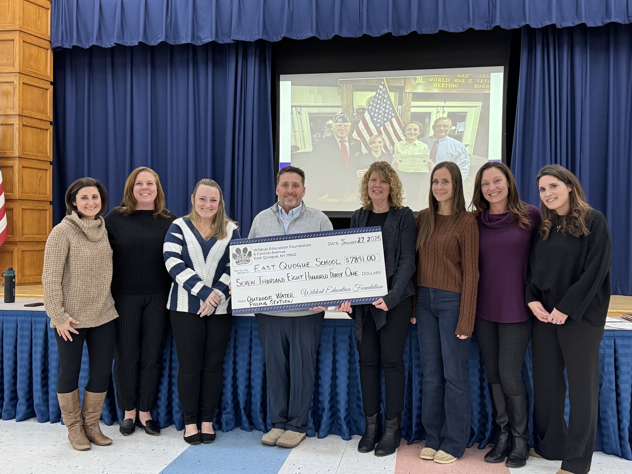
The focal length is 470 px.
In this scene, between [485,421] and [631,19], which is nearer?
[485,421]

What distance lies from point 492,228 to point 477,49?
11.4ft

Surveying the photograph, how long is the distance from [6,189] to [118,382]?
364 centimetres

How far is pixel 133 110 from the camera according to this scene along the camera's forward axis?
221 inches

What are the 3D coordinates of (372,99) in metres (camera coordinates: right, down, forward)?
(0.61, -1.50, 5.10)

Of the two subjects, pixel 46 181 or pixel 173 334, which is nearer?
pixel 173 334

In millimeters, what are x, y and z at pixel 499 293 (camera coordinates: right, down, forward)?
(816, 249, 2078)

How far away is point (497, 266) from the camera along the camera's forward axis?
2.10m

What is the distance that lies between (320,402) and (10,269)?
7.45 ft

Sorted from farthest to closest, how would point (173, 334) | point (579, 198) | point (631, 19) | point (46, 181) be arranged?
point (46, 181)
point (631, 19)
point (173, 334)
point (579, 198)

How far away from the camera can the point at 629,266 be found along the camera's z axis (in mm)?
4703

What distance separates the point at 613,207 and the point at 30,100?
6270mm

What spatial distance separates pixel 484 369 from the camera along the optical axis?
2.30 m

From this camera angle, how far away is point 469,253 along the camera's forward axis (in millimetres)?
2078

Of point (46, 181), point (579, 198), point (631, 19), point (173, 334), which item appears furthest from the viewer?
point (46, 181)

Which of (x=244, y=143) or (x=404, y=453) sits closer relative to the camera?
(x=404, y=453)

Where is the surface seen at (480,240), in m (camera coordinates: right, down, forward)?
(0.75, 0.02, 2.14)

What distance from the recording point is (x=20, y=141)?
4.96 metres

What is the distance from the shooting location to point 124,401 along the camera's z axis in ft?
7.95

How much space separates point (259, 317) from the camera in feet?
7.73

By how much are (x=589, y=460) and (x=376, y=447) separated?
2.94ft

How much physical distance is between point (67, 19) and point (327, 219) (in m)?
4.64

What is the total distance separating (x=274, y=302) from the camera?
7.34 feet
